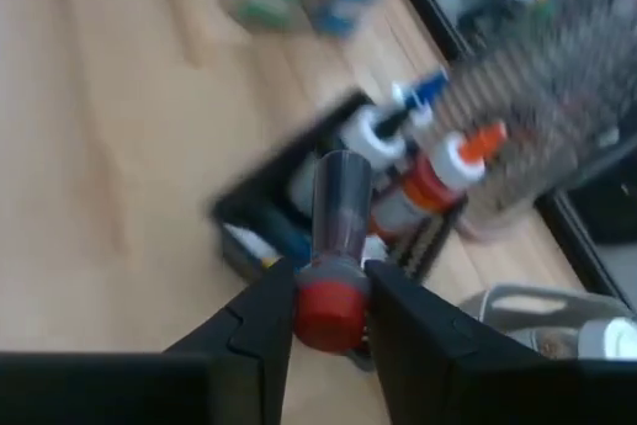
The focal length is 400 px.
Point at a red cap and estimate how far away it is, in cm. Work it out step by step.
Pixel: (330, 302)
Endpoints: (327, 351), (332, 282)
Apparent span = √((332 - 327)² + (351 - 282)²) = 69 px
True span ≈ 1.6 cm
Depth = focal length × true span / apparent span = 400 × 1.6 / 69 = 9.3 cm
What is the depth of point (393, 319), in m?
0.081
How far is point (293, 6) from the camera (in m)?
0.338
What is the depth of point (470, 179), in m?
0.222
